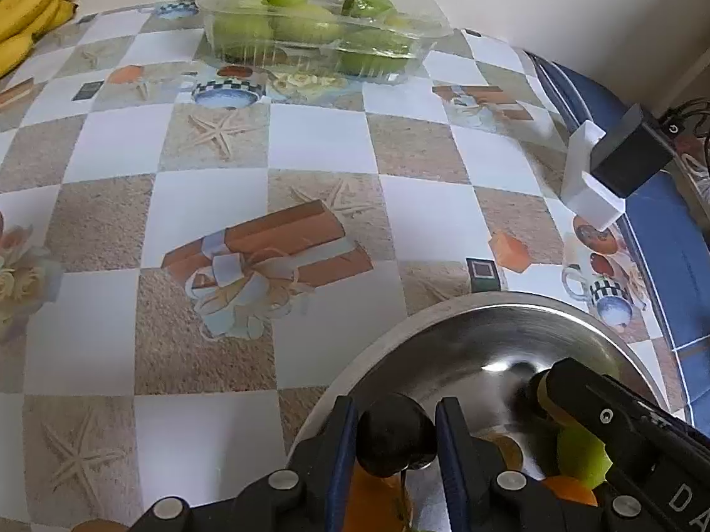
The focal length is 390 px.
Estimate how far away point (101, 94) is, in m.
0.18
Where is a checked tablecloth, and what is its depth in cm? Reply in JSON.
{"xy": [198, 178], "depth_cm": 18.3}
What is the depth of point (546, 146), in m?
0.30
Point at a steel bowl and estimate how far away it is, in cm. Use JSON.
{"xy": [417, 329], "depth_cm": 15.3}
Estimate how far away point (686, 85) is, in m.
0.39
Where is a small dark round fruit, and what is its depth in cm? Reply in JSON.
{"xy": [393, 442], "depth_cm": 11.0}
